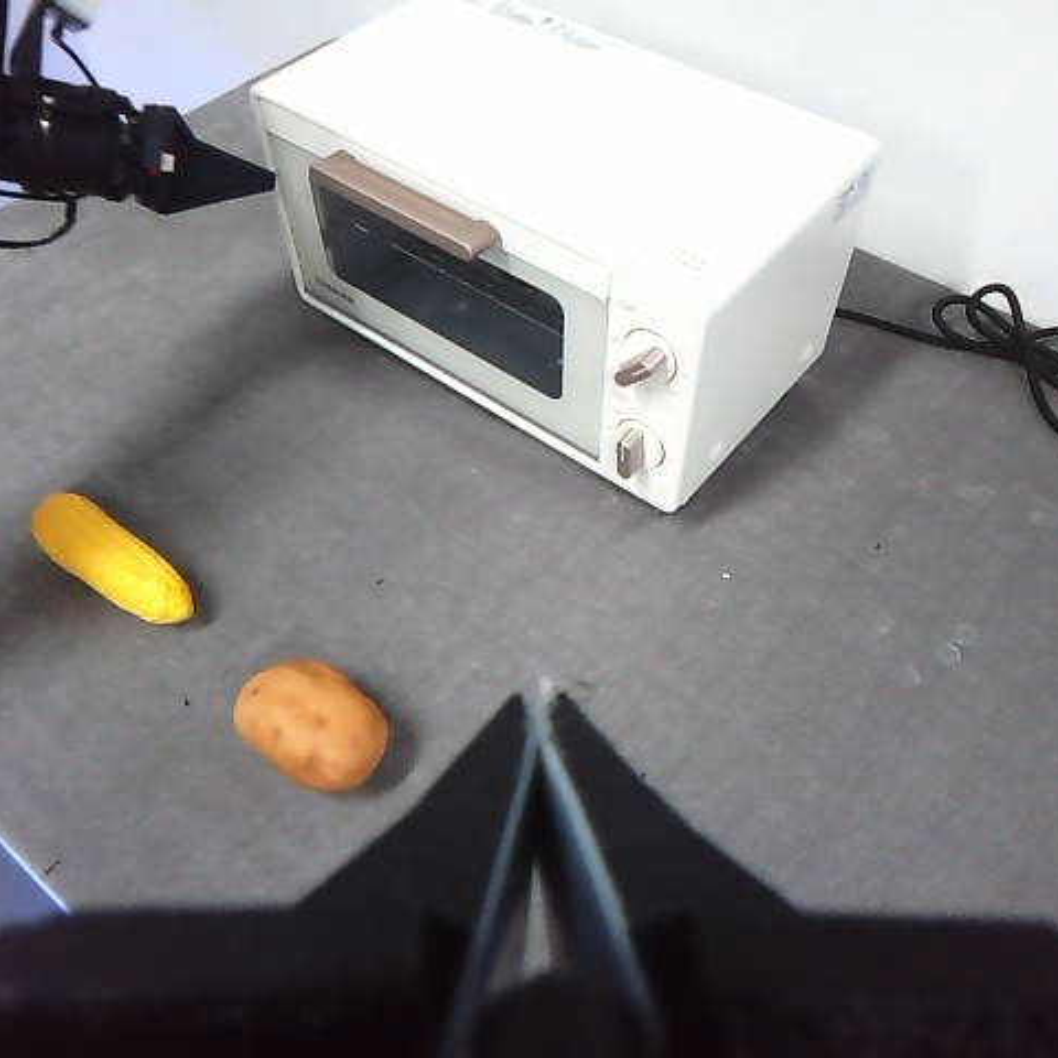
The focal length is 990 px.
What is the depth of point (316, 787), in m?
0.549
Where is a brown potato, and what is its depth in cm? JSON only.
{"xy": [300, 710], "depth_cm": 54.7}
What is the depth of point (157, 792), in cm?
57.3
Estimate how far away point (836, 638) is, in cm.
64.1
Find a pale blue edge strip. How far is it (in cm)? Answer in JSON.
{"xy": [7, 891], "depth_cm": 54.1}
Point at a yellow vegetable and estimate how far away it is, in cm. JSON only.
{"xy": [71, 527], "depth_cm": 64.7}
